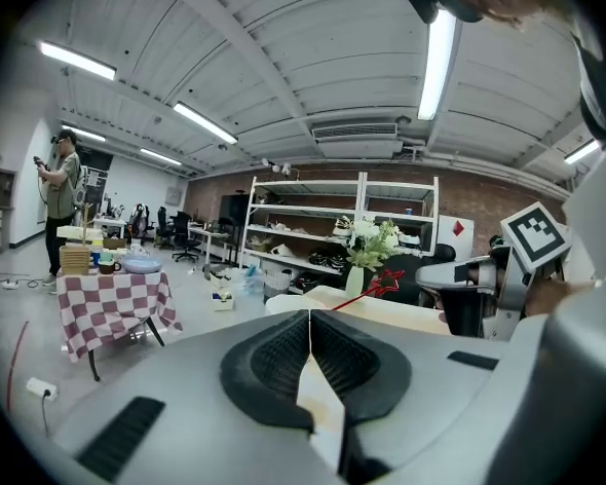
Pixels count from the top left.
### Which has the lower depth value, the spot at pixel (296,141) or the spot at pixel (434,232)?
the spot at pixel (434,232)

### Which has the lower depth value, the spot at pixel (283,148) or the spot at pixel (195,294)?
the spot at pixel (195,294)

### Which has the lower depth value, the spot at pixel (329,178) or the spot at pixel (393,168)?
the spot at pixel (393,168)

